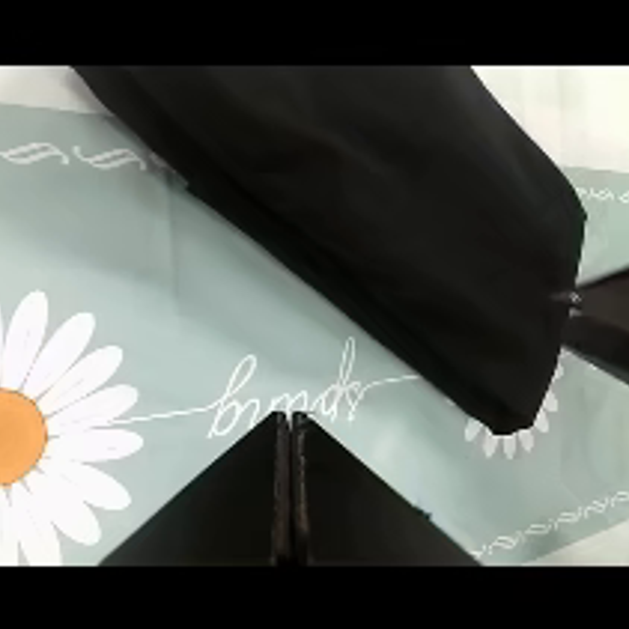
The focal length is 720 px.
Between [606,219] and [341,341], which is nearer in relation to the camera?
[341,341]

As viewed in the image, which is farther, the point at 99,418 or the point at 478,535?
the point at 478,535

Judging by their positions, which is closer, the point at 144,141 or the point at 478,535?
the point at 144,141

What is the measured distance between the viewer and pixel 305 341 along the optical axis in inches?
14.58

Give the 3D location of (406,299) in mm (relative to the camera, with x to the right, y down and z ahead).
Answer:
(52, -8, 402)

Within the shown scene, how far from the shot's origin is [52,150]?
298 millimetres

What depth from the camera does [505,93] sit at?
0.480m

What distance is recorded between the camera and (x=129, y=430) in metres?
0.311

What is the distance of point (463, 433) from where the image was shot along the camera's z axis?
1.436 feet

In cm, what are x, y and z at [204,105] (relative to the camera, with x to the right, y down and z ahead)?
(-5.1, -9.6, 33.1)

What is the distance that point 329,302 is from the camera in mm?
381

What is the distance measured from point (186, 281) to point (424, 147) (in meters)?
0.167

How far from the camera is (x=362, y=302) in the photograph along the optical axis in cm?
39.1

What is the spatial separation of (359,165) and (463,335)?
4.73 inches

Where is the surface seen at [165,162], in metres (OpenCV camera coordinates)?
(-0.068, -0.070, 0.328)

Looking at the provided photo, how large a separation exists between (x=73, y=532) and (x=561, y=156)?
408 mm

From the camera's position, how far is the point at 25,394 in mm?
285

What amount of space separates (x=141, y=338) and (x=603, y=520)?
38.2 centimetres

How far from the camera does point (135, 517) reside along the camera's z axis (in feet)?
1.021

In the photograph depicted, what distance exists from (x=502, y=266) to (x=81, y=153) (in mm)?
261

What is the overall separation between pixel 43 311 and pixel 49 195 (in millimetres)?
49
